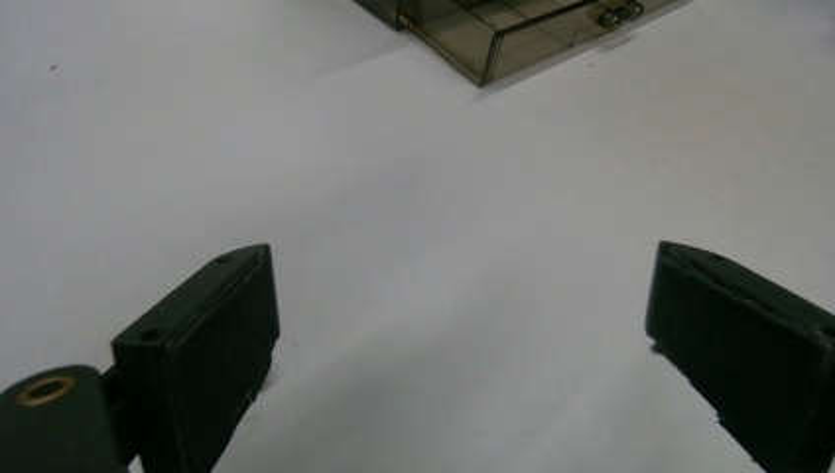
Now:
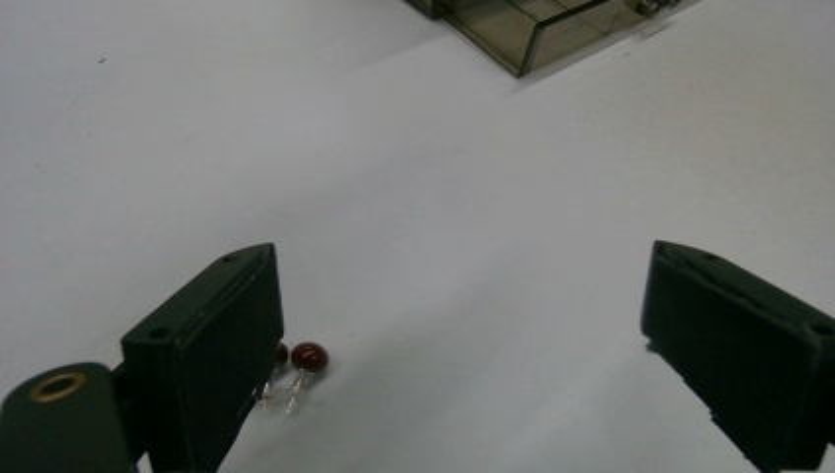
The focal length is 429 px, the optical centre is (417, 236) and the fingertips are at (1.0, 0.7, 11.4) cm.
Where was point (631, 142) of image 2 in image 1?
[592, 150]
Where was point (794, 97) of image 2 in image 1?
[751, 106]
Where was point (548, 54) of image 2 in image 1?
[510, 64]
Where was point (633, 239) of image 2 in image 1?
[617, 244]
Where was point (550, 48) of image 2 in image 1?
[512, 58]
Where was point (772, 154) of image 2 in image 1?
[730, 161]
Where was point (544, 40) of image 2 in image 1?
[504, 49]
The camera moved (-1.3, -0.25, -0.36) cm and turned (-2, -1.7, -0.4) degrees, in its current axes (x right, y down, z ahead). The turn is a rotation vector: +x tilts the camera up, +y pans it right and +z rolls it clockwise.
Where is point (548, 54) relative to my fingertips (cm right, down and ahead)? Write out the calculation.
Match in image 1: (510, 64)
Lens distortion: small
With the camera's turn undone = (510, 64) rotated by (2, 1.7, 0.4) degrees = (526, 46)
Shift in x = 526 - 548 = -22 px
Pixels from centre = 526 - 417 = 109 px
Depth = (focal length * move right - pixels from centre * move ahead) / shift = (429 * (-1.3) - 109 * (-0.36)) / (-22) = (-557.7 - (-39.24)) / (-22) = -518.46 / (-22) = 23.6 cm
Right of the camera = (x - centre x) * depth / focal length = (548 - 417) * 23.6 / 429 = 7.2 cm
Down from the camera = (y - centre y) * depth / focal length = (54 - 236) * 23.6 / 429 = -10.0 cm
From the fingertips = (right, down, depth) - fingertips = (7.2, -10.0, 23.6) - (1.0, 0.7, 11.4) = (6.2, -10.7, 12.2) cm
Is that point where the fingertips would close? no
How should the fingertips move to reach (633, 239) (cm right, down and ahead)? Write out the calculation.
Match in image 1: (617, 244)
Lens distortion: small
With the camera's turn undone = (617, 244) rotated by (2, 1.7, 0.4) degrees = (633, 230)
Shift in y = 230 - 239 = -9 px, too small to triangulate
Estimated depth ~ 17.5 cm
Right of the camera = (x - centre x) * depth / focal length = (633 - 417) * 17.5 / 429 = 8.8 cm
Down from the camera = (y - centre y) * depth / focal length = (239 - 236) * 17.5 / 429 = 0.1 cm
From the fingertips = (right, down, depth) - fingertips = (8.8, 0.1, 17.5) - (1.0, 0.7, 11.4) = (7.8, -0.6, 6.1) cm
Is that point where the fingertips would close? no
